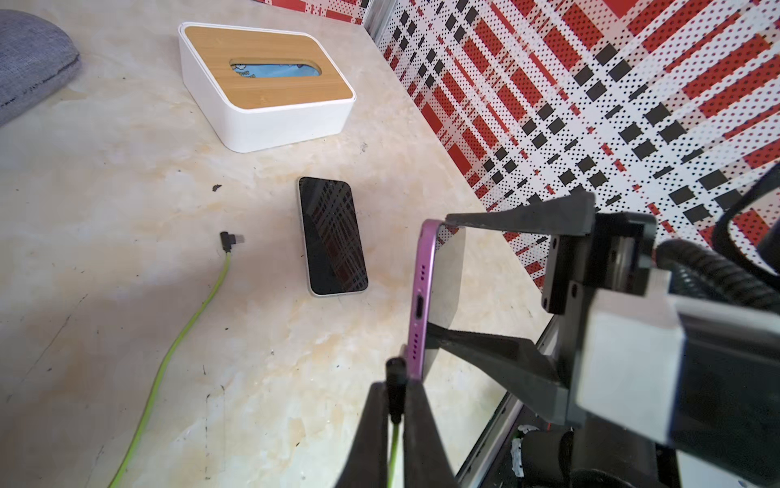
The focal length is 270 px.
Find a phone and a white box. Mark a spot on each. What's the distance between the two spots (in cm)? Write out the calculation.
Phone: at (337, 273), depth ≈ 31.7 cm
White box: at (250, 129), depth ≈ 30.7 cm
Gap across the image ≈ 17.9 cm
Depth gap = 31.7 - 30.7 = 1.0 cm
Straight-line distance = sqrt(gap across the image^2 + depth gap^2) = sqrt(17.9^2 + 1.0^2) = 17.9 cm
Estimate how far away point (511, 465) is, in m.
0.32
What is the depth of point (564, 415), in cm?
14.4
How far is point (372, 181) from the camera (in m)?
0.42
